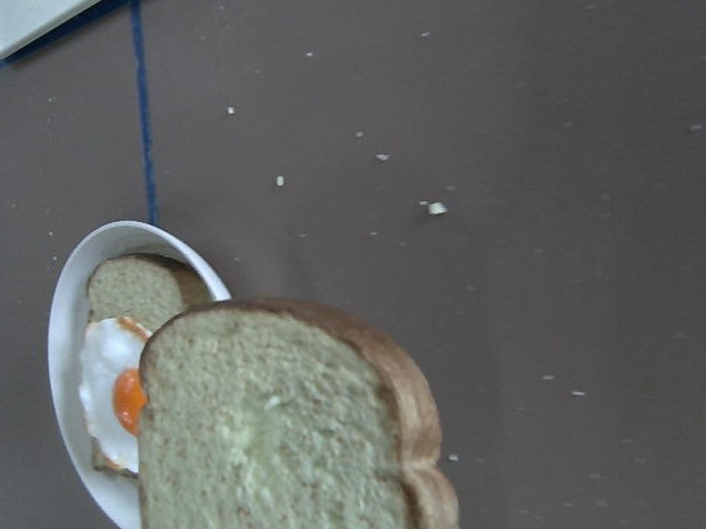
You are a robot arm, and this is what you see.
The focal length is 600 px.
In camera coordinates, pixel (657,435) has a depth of 8.7 inches.
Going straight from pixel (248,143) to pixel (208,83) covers 1.9 inches.
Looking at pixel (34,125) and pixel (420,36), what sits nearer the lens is pixel (420,36).
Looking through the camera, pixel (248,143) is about 13.3 inches away.
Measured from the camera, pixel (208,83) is 13.9 inches away.
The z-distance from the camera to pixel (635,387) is 8.8 inches.
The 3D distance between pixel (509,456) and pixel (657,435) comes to 2.4 inches.
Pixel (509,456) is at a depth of 10.1 inches.
